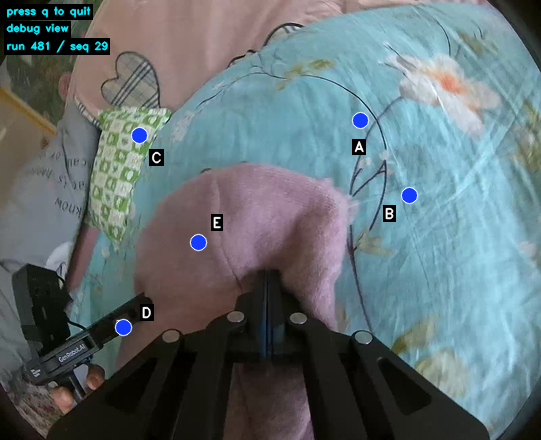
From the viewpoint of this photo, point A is 14.1cm away.
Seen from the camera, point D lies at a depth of 13.9cm.
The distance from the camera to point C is 39.7cm.
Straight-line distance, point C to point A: 47.9cm.
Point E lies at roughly 13.3cm from the camera.
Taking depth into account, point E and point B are 14.1cm apart.
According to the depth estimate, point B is 10.8cm from the camera.
